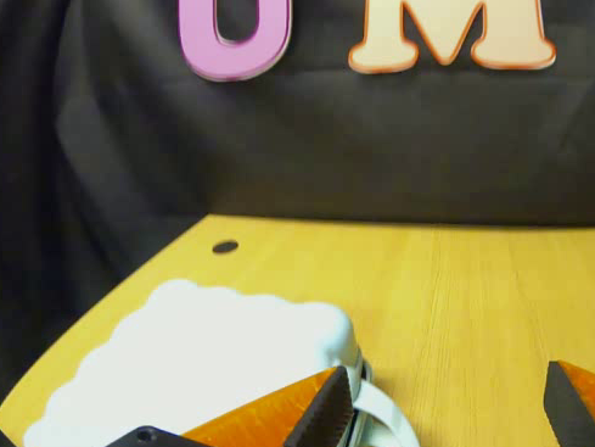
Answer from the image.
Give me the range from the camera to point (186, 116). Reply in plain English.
About 0.821 m from the camera.
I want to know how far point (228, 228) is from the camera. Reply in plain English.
0.838 m or so.
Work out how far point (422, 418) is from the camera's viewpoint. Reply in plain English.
Its depth is about 0.320 m.
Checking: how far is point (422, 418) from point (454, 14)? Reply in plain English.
Around 0.623 m.
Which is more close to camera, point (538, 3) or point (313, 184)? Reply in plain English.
Point (538, 3) is closer to the camera.
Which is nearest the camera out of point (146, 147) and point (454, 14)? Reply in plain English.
Point (454, 14) is closest.
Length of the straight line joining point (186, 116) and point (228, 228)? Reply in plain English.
Estimated: 0.290 m.
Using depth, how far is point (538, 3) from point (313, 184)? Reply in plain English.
About 0.558 m apart.
